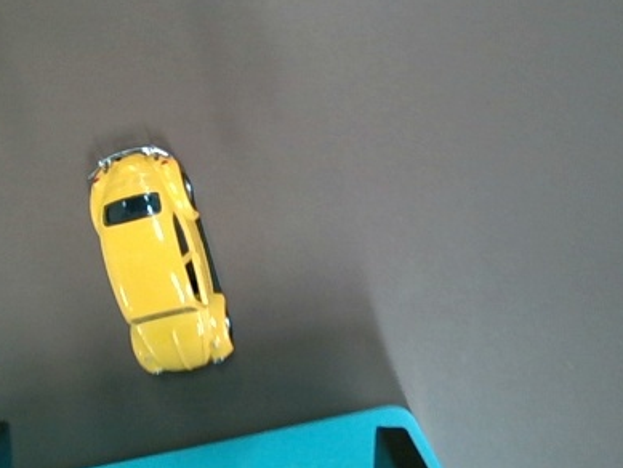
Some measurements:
Which is further off, the car at (159, 282) or the point at (140, 415)? Format: JSON
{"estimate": "point at (140, 415)"}
Looking at this photo, what's the depth of the point at (164, 177)? Use cm. Format: JSON
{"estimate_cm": 26.8}
What distance separates the point at (567, 8) from the camera? Use cm. Format: JSON
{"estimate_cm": 27.9}
What depth does the camera see the point at (21, 241) at? Use cm. Format: JSON
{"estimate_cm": 28.8}
How much distance lies between the car at (159, 282) and the point at (21, 241), point to point? Use cm. Format: JSON
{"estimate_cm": 8.0}
Taking depth into account, what's the distance between the point at (268, 24) and the point at (534, 74)? Use cm. Format: JSON
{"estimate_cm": 12.0}
Tell me the distance between the point at (567, 8) and the point at (164, 177). Use cm. Format: JSON
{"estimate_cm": 19.0}
depth of the point at (268, 24)
Use cm. Format: JSON
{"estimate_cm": 27.1}
